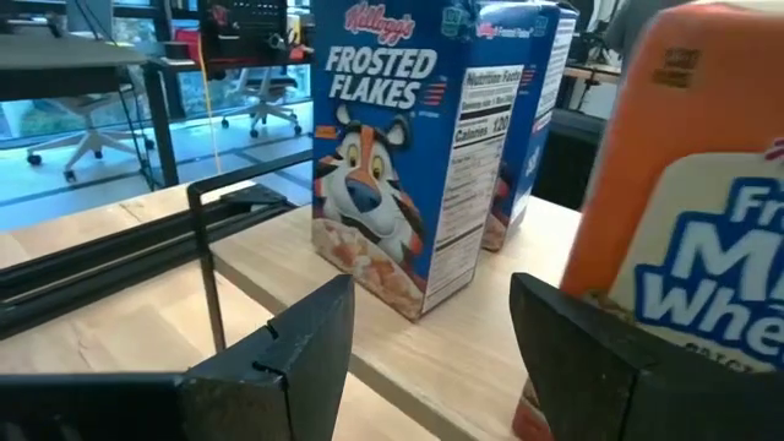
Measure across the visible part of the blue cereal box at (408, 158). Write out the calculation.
Physical span ~ 7.9 cm
Endpoints: (315, 157), (498, 160)
Span in the image = sqrt((498 - 315)**2 + (160 - 157)**2) = 183 px
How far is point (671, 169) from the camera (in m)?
0.076
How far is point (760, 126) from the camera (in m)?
0.069
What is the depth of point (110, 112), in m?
2.664
